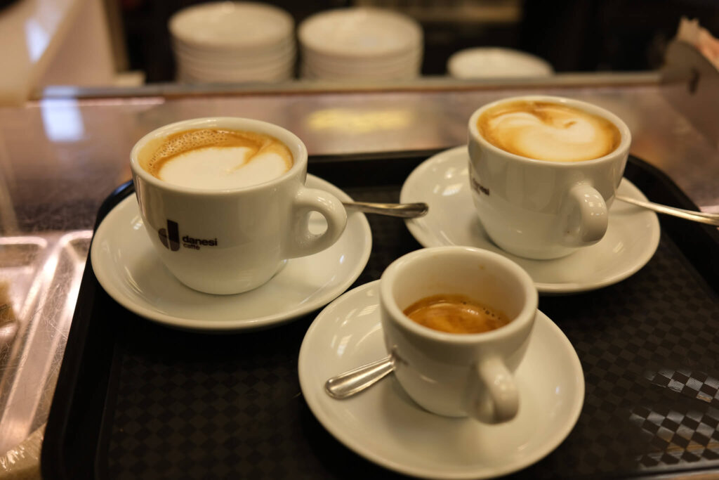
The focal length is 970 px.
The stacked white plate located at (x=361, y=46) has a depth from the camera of 103.9cm.
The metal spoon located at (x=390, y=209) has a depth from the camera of 58.8cm.
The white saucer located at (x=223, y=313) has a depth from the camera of 52.2cm.
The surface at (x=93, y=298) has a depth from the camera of 51.9cm.
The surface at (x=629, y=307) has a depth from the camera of 54.7cm.
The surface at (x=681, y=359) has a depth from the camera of 51.4cm.
